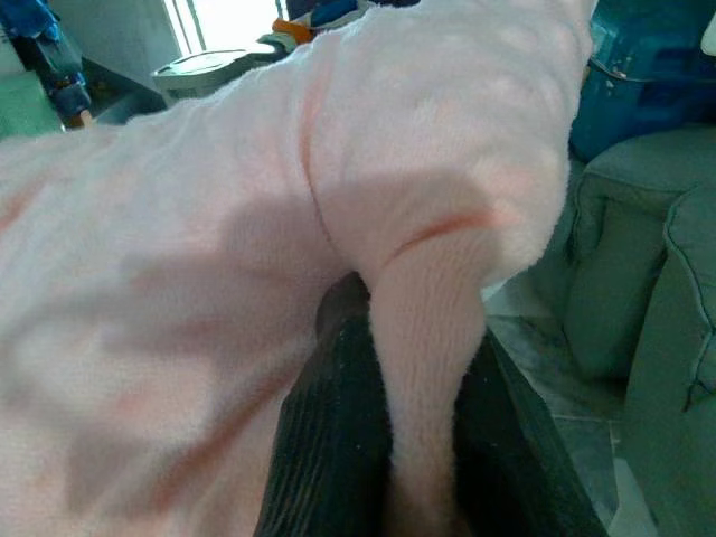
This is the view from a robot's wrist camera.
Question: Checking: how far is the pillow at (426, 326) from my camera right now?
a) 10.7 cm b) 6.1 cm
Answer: b

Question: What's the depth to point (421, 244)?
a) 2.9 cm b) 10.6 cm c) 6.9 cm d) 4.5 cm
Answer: c

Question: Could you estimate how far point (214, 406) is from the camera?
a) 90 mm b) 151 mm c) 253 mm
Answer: a

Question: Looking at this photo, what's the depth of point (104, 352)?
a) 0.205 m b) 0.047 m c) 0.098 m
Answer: c

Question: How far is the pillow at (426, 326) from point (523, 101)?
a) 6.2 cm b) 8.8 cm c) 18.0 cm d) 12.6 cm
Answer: a

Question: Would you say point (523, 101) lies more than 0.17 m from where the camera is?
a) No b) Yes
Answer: a

